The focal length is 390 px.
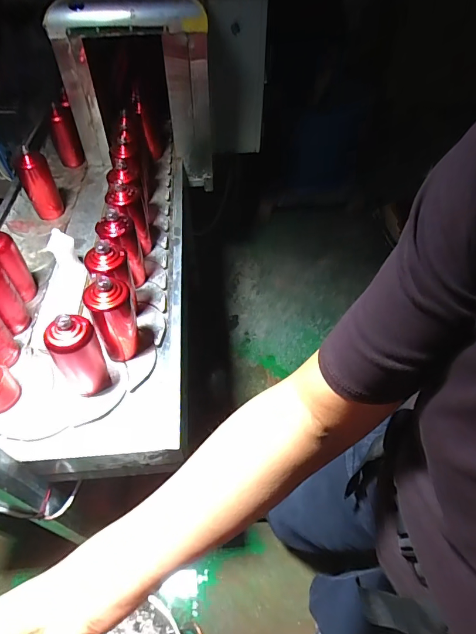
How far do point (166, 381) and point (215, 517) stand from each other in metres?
0.58

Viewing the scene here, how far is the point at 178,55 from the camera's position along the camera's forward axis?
140.9 cm

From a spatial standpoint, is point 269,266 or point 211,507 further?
point 269,266

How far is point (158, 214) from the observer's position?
1155 millimetres

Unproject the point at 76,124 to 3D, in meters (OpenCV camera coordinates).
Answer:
(-0.545, -0.650, 1.314)

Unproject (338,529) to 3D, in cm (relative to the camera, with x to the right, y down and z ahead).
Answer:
(17.6, 37.4, 68.2)

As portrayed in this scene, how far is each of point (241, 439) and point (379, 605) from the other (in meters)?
0.26

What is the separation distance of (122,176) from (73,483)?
72.0cm

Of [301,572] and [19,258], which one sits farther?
[301,572]

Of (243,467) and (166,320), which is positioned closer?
(243,467)

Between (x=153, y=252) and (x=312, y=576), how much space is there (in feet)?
3.39

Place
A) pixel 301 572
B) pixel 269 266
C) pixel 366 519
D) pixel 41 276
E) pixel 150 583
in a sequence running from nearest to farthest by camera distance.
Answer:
pixel 150 583 < pixel 366 519 < pixel 41 276 < pixel 301 572 < pixel 269 266

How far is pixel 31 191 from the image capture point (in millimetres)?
1155

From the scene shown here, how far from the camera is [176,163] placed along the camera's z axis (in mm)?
1387

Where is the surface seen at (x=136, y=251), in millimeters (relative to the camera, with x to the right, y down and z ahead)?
(-247, -160, 944)

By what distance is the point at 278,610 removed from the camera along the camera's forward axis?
3.570 ft

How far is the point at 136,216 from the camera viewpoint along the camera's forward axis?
0.99 meters

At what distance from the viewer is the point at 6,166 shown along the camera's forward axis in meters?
1.42

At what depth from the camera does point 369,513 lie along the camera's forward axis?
1.864ft

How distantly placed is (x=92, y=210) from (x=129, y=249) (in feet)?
1.25

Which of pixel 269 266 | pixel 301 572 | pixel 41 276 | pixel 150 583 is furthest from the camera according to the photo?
pixel 269 266

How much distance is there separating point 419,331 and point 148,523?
0.814 ft

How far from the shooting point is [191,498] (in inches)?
12.33
